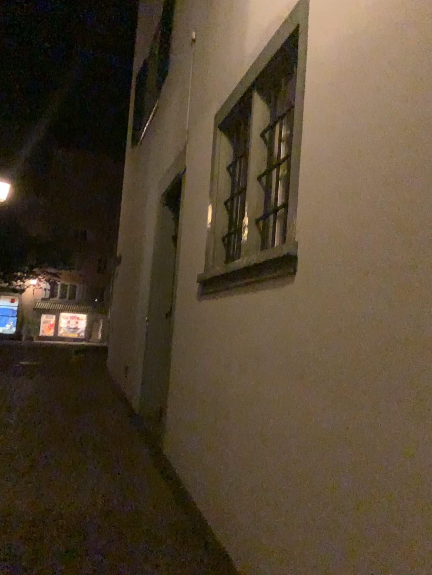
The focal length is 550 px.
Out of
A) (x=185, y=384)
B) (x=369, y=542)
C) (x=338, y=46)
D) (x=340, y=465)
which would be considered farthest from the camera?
(x=185, y=384)

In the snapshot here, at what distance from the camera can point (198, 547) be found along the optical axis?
3643 mm

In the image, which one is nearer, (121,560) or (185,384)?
(121,560)

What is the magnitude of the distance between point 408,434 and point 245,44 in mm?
3008

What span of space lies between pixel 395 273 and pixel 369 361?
327 millimetres

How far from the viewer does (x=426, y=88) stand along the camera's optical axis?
68.6 inches

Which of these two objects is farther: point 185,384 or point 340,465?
point 185,384

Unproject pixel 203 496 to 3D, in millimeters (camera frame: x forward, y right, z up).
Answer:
(3754, -82, -1415)

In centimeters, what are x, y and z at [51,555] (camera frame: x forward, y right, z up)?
(346, -103, -167)

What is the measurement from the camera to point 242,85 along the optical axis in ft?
12.1

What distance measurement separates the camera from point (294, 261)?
266 cm

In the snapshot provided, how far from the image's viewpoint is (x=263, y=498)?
8.97 ft

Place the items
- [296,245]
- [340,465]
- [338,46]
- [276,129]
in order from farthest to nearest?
[276,129] > [296,245] > [338,46] > [340,465]

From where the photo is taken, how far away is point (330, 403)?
2.17m

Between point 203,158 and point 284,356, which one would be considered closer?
point 284,356

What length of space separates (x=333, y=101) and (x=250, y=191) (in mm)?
1351

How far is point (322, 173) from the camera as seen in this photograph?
96.6 inches

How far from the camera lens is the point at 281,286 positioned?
280cm

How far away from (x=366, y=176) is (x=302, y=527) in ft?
4.74

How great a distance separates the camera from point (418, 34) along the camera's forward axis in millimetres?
1810

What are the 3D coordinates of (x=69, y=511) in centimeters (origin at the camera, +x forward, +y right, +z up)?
(413, -109, -167)

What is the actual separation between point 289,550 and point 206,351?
187cm

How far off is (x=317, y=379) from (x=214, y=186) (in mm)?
2570
